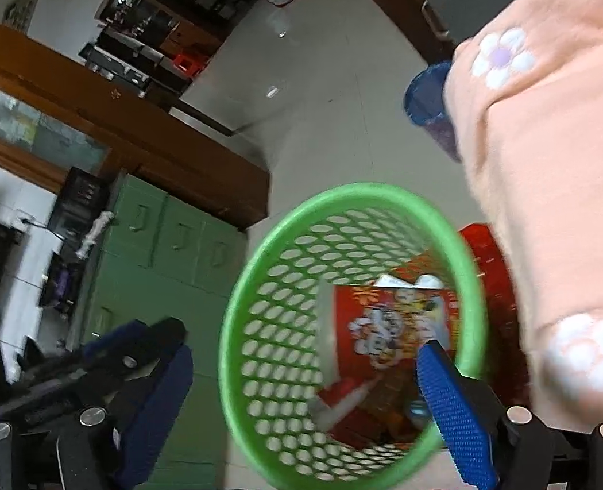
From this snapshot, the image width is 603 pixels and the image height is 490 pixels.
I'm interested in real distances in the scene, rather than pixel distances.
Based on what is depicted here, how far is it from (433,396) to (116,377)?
5.22 inches

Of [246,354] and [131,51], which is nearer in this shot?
[246,354]

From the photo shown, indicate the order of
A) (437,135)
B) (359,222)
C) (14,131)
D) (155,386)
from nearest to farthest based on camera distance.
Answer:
(155,386), (359,222), (437,135), (14,131)

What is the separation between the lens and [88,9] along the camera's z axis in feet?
11.841

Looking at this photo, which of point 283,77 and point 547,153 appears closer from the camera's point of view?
point 547,153

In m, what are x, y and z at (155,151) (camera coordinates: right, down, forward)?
(-0.634, -0.411, 1.415)

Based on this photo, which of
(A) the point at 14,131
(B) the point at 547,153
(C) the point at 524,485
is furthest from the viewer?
(A) the point at 14,131

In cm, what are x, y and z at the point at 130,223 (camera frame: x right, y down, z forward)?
(-71.5, -9.4, 136.0)

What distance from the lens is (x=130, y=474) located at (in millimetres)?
61

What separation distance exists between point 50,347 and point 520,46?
1726 millimetres

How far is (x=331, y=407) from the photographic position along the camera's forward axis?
302 millimetres

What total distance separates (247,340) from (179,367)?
288mm

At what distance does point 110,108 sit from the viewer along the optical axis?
1287 millimetres

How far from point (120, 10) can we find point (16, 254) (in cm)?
441.5

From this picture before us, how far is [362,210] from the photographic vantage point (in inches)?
12.78

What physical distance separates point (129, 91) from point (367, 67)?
1.199m

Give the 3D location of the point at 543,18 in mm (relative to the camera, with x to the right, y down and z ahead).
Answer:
(151, -143, 147)

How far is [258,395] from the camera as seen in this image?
13.73 inches

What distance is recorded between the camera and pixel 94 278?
3.928 feet

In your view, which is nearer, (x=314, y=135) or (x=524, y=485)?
(x=524, y=485)

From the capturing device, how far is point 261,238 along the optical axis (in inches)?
68.67

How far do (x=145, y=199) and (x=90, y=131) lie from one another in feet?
1.313

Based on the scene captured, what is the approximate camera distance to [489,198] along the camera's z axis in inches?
9.17
